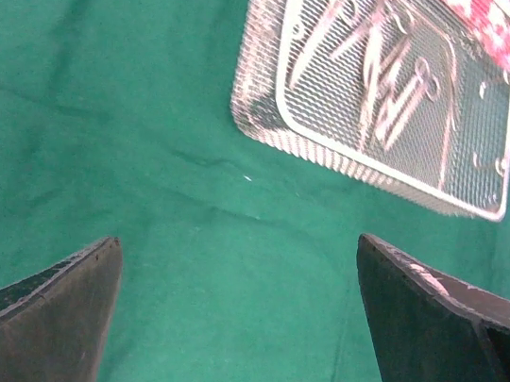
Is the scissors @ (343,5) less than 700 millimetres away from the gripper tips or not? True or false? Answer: true
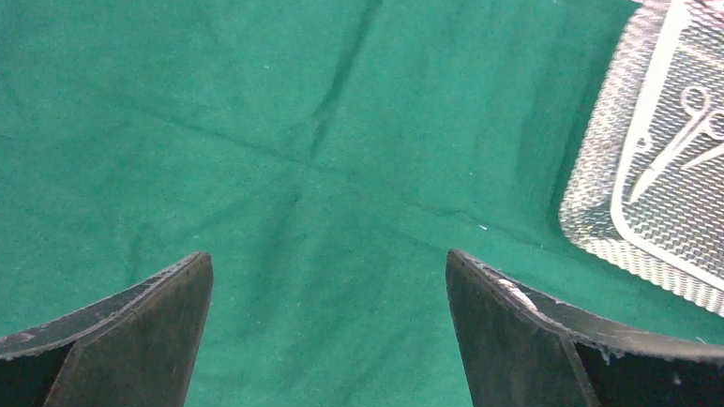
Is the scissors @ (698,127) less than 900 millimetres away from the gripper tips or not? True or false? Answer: true
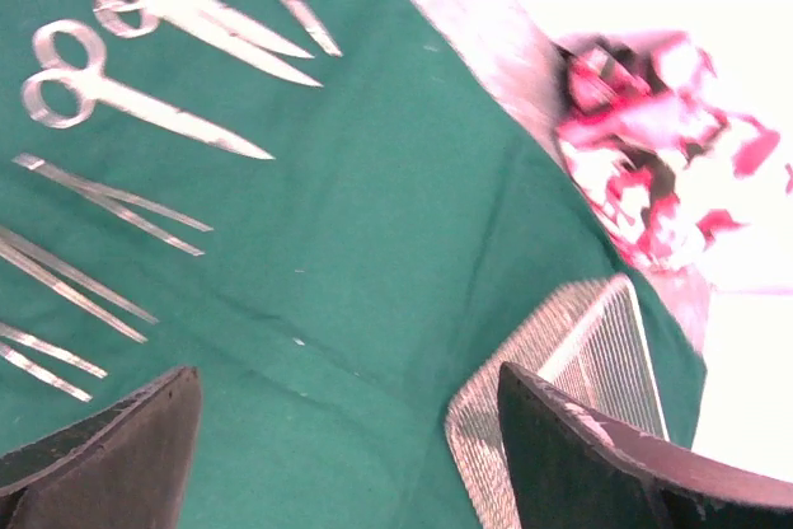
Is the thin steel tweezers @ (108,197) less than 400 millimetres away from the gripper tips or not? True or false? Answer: true
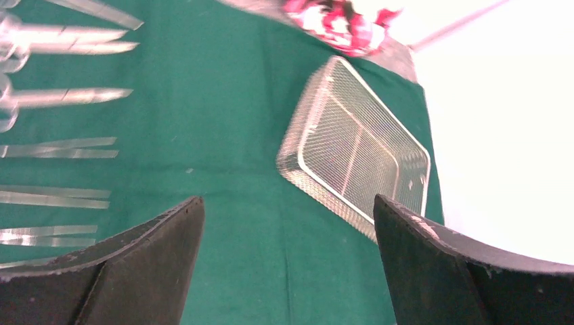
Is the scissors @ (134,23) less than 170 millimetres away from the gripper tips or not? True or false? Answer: false
